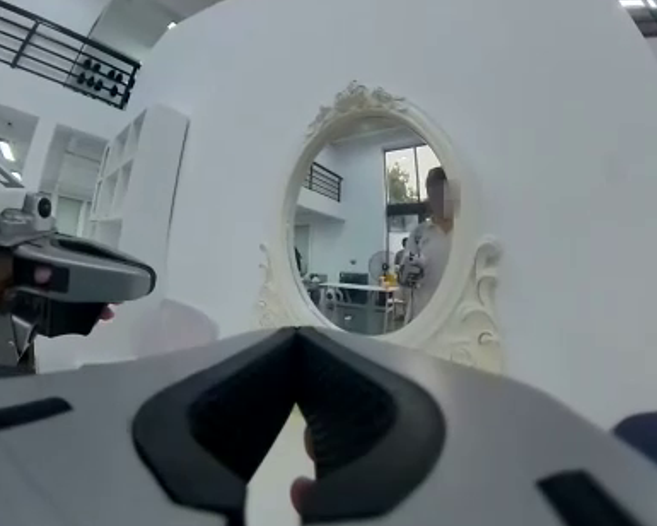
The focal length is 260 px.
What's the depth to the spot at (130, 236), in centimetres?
about 100.0 cm

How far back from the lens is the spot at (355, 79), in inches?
about 23.8 in

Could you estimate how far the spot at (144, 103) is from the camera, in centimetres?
about 167.2 cm

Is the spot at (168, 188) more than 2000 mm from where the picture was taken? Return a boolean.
false

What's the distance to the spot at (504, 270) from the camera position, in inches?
about 18.2 in

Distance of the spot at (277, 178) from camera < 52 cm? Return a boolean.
false

